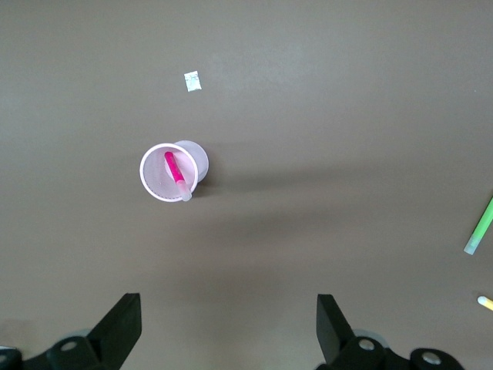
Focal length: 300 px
Relative to the gripper, where exactly is the pink marker: left/right, above/below, ahead/behind? Answer in inches. Answer in JSON. Use signs: + is right and down and forward. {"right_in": -4.0, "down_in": -2.0, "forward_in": 12.4}
